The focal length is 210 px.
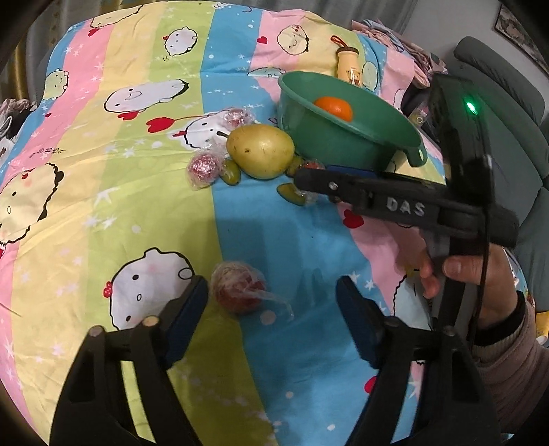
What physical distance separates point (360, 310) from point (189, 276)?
0.113m

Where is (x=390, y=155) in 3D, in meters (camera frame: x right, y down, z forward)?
(0.117, -0.069, 0.182)

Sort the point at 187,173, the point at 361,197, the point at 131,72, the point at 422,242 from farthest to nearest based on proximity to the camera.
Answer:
the point at 131,72 → the point at 422,242 → the point at 187,173 → the point at 361,197

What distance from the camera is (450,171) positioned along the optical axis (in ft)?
0.315

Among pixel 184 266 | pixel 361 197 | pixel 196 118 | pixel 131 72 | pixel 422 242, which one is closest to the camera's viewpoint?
pixel 361 197

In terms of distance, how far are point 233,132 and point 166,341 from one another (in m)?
0.179

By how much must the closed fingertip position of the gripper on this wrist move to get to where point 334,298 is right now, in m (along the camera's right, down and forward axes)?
(0.045, 0.022, 0.018)

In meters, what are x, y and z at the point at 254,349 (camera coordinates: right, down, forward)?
(-0.014, 0.080, 0.117)

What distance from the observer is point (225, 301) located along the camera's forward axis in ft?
0.375

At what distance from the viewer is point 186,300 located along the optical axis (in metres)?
0.084

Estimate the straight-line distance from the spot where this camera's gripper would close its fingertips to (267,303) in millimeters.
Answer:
20

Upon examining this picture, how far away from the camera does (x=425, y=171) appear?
1.080ft

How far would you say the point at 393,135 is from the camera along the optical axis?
0.898 ft

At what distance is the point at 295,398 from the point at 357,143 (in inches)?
8.45

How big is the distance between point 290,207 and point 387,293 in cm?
11.8

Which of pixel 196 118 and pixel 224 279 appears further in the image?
pixel 196 118

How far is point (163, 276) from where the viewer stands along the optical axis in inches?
5.20

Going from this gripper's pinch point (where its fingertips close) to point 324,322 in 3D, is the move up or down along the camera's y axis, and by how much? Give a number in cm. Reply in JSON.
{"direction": "down", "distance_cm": 3.6}

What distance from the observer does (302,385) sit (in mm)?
108

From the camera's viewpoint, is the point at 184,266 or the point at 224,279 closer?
the point at 224,279

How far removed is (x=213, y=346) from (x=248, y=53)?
1.812ft

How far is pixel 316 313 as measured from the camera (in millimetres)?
139

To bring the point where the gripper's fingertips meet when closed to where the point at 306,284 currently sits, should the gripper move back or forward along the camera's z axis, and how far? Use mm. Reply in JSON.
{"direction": "forward", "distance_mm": 22}

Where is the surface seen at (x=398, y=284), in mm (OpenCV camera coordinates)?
(114, 56, 166)

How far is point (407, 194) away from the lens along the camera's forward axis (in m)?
0.093

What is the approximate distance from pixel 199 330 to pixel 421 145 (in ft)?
0.915

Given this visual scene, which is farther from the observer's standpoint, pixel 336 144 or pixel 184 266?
pixel 336 144
